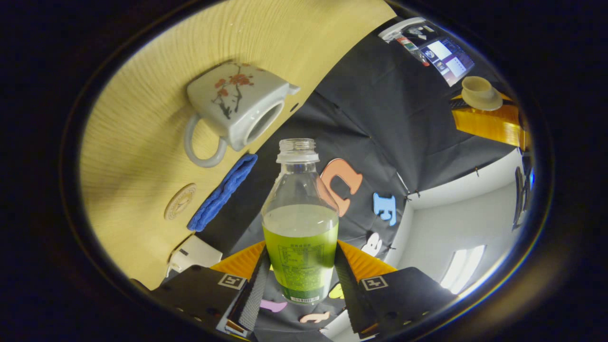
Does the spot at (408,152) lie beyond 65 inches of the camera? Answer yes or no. No
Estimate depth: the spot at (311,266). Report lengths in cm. 9.5 centimeters
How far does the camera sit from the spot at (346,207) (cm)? 91.8 centimeters
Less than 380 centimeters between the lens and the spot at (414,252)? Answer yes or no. Yes
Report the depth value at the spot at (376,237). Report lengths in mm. 1053 millimeters
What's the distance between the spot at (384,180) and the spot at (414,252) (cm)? 175.6 centimeters
